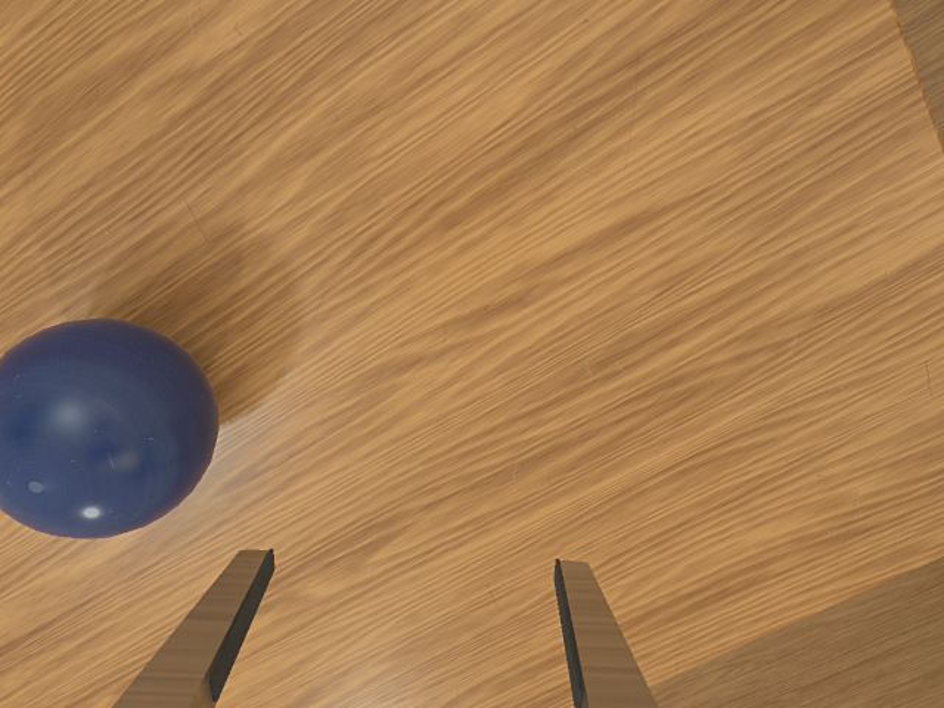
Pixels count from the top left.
is it lined up with pixel 173,329 within 4 cm or not
Yes or no?
no
How much do I need to move up or down, in my own frame, to center the gripper on pixel 24,614? Use cm. Reply in plain English.
10.3 cm down in the wrist view.
Would the gripper have to move left or right to meet the ball seen at 101,428? Reply in plain English.
Left, no doubt.
What's the distance to the ball seen at 101,428 from the camera position? Use cm. Reply in plain English.
About 17.2 cm.
Side of pixel 24,614 with respect to the end effector: left or right? Reply in plain English.
Left, that's it.
how far away is pixel 24,614 from the camera in this shot
Use cm. Reply in plain English.
It's about 27.1 cm away.
